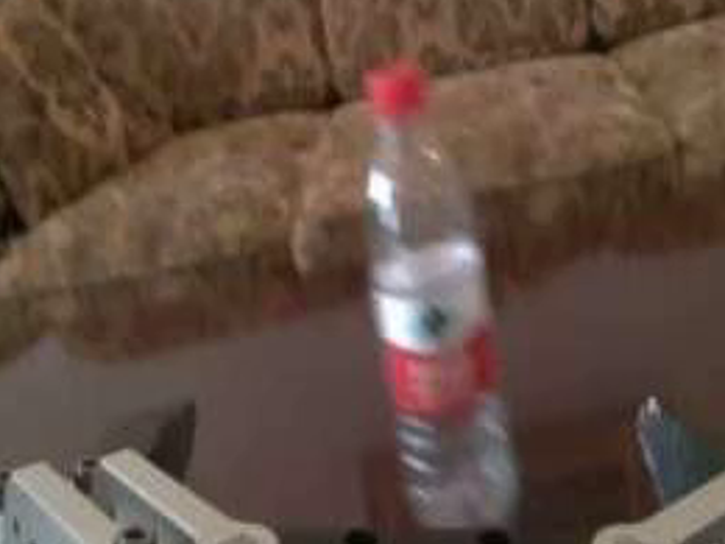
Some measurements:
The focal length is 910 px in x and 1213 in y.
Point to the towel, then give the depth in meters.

I don't see any towel in this image.

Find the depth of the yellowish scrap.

This image doesn't seem to have a yellowish scrap in it.

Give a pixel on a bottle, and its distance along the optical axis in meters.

x=433, y=330, 0.521 m

